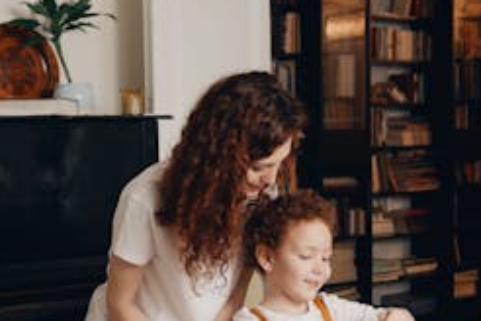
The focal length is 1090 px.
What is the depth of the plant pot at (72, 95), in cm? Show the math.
Edge pixels: (53, 96), (94, 96)
True size ≈ 14.4 cm
Apparent size = 94 - 53 = 41 px
Distance = focal length * true size / apparent size = 1090 * 14.4 / 41 = 382.8 cm
